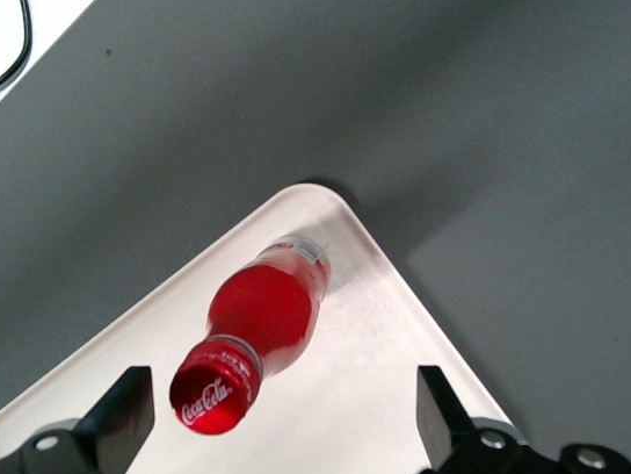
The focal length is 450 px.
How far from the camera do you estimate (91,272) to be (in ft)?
1.092

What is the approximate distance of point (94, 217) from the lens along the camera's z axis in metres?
0.327

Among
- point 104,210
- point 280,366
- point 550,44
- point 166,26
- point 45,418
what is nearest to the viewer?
point 280,366

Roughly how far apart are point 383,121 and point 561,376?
0.214 metres

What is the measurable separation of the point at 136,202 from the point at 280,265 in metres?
0.156

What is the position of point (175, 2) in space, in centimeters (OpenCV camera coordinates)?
(-9.7, -16.2, 30.1)

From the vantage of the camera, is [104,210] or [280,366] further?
[104,210]

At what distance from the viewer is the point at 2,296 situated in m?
0.342

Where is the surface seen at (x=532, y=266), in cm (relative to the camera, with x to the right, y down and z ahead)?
(14.7, 2.0, 30.3)

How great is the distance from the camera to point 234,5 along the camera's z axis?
29.8cm

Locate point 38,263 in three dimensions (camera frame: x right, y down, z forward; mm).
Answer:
(-211, 20, 336)

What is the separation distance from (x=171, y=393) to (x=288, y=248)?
133 mm

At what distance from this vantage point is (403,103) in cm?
29.6

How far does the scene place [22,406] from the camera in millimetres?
353

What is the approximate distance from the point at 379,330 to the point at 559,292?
12.4cm

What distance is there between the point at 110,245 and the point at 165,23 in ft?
0.539

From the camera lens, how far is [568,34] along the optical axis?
0.281 m

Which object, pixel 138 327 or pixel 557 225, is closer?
pixel 557 225

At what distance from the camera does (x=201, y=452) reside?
13.48 inches

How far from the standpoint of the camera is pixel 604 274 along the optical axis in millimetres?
300

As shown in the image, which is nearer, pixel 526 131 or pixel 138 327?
pixel 526 131

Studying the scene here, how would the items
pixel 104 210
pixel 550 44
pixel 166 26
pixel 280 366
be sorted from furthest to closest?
1. pixel 104 210
2. pixel 166 26
3. pixel 550 44
4. pixel 280 366

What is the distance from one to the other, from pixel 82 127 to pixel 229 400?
259 millimetres
